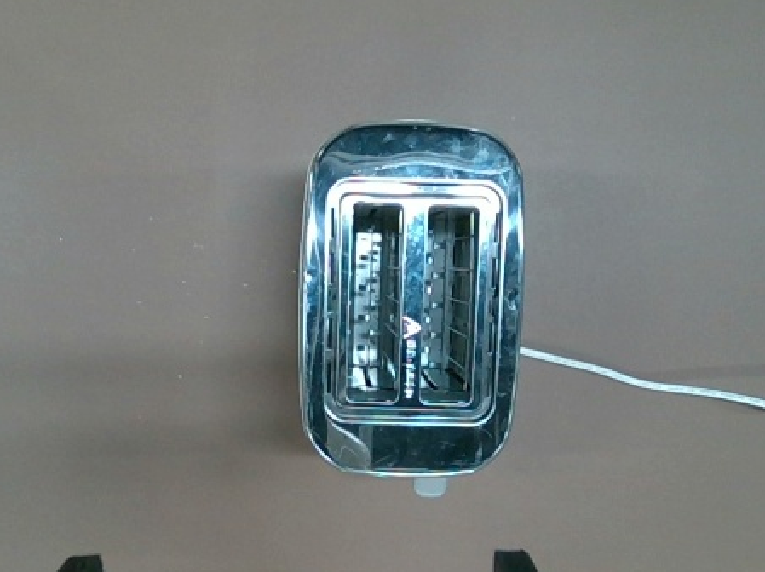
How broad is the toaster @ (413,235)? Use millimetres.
155 millimetres.
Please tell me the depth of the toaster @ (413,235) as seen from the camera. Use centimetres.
45.5 centimetres.
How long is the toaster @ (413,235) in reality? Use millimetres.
248 millimetres.
